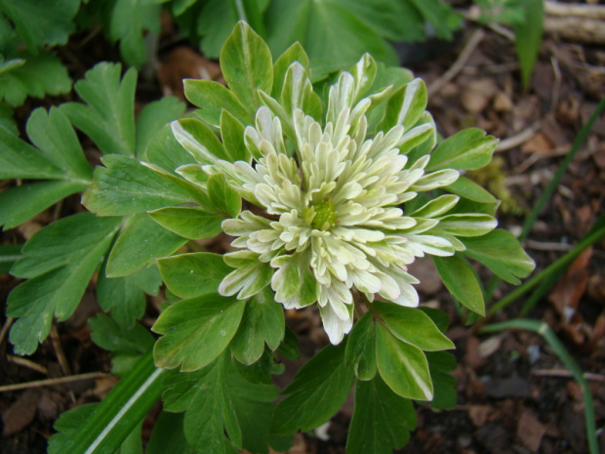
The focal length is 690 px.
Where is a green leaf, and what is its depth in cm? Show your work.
Location: (56, 274)
Endpoints: (13, 343), (94, 215)
Span in the image = √((94 - 13)² + (343 - 215)²) = 151 px
Real span ≈ 2.4 cm
Depth = focal length · real span / span in the image = 690 · 2.4 / 151 = 11.0 cm
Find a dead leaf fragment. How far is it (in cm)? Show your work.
Location: (184, 70)
Endpoints: (158, 77), (218, 63)
Span in the image = √((218 - 158)² + (77 - 63)²) = 62 px
Real span ≈ 1.5 cm
Depth = focal length · real span / span in the image = 690 · 1.5 / 62 = 16.7 cm
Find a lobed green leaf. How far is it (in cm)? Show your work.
Location: (106, 108)
Endpoints: (100, 63), (112, 153)
Span in the image = √((112 - 100)² + (153 - 63)²) = 91 px
Real span ≈ 1.6 cm
Depth = focal length · real span / span in the image = 690 · 1.6 / 91 = 12.1 cm
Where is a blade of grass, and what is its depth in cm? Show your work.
Location: (561, 171)
Endpoints: (519, 240), (604, 98)
Span in the image = √((604 - 519)² + (240 - 98)²) = 165 px
Real span ≈ 3.4 cm
Depth = focal length · real span / span in the image = 690 · 3.4 / 165 = 14.2 cm
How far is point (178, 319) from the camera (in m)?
0.10
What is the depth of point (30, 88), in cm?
12.8
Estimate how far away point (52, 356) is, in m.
0.13
